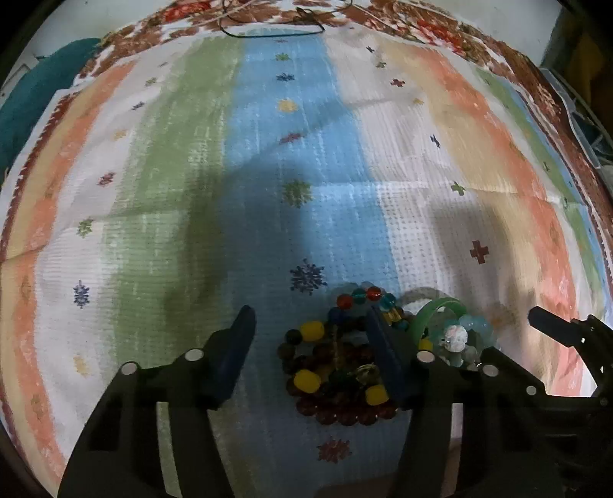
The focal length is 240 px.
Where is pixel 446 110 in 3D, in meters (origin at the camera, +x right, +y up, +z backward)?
(0.176, 0.184, -0.226)

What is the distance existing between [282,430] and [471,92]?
0.52m

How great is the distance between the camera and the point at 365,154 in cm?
17.7

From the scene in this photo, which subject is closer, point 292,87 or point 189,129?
point 189,129

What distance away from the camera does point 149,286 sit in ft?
0.43

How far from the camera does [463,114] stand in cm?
23.1

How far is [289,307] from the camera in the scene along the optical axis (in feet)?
0.46

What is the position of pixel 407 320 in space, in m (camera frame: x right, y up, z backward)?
(0.058, -0.041, -0.129)

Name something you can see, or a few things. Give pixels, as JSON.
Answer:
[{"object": "heaped bracelets", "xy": [337, 367]}]

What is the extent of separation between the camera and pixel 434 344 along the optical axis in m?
0.12

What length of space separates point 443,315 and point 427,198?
91mm

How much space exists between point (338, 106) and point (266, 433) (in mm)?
275

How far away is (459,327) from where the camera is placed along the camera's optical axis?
119mm

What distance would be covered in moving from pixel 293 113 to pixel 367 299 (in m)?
0.17

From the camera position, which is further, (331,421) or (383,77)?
(383,77)

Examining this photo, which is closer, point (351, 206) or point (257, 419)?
point (257, 419)

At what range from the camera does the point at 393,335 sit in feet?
0.30

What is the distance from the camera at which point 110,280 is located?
127mm
